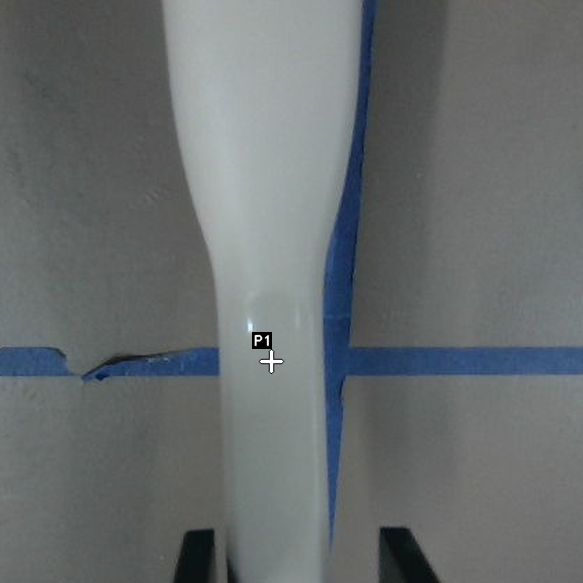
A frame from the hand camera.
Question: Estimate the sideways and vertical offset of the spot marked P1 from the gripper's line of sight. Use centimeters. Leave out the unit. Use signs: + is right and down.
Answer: (-0.7, -5.5)

